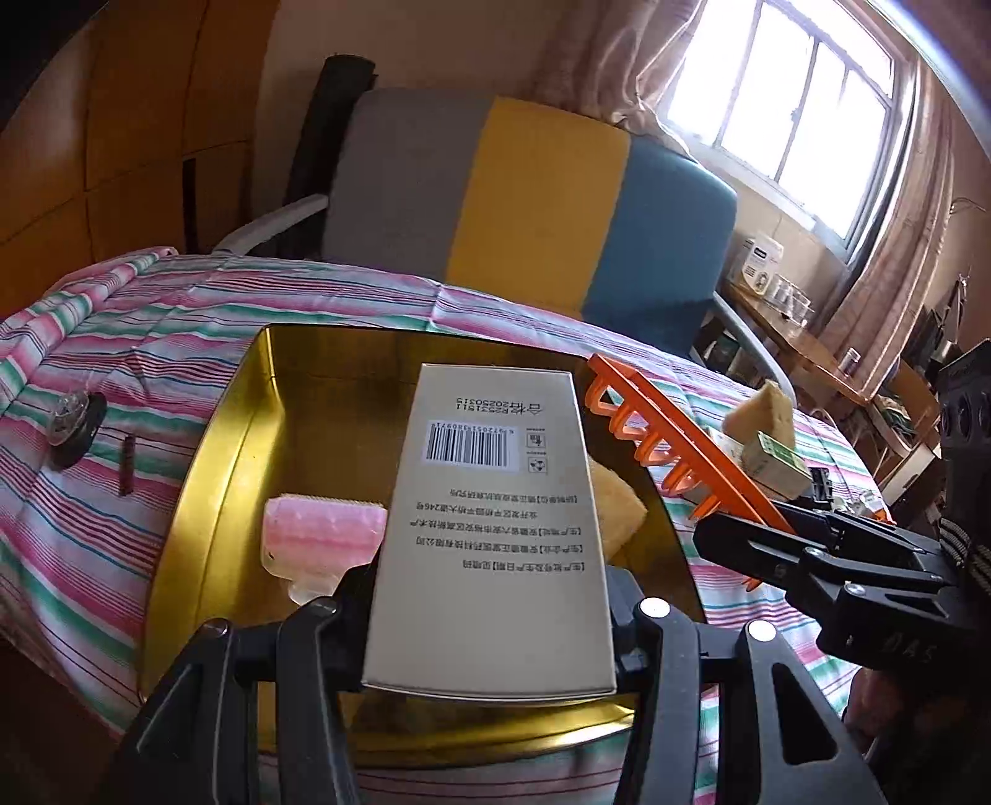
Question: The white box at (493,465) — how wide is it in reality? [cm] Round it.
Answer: 5 cm

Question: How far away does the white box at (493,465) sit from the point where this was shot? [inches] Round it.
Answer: 4 in

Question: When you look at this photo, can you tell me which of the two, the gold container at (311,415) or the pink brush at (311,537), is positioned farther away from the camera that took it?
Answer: the gold container

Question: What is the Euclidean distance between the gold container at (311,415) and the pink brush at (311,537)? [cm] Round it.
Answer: 13 cm

